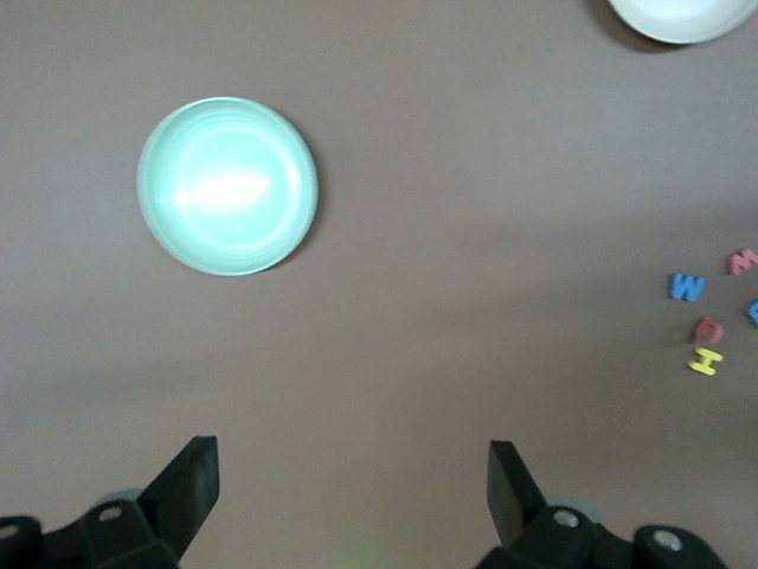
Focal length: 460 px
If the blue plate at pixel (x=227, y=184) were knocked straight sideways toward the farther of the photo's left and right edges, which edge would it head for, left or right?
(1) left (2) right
2
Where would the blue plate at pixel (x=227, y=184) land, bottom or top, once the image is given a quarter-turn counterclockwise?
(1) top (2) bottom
2
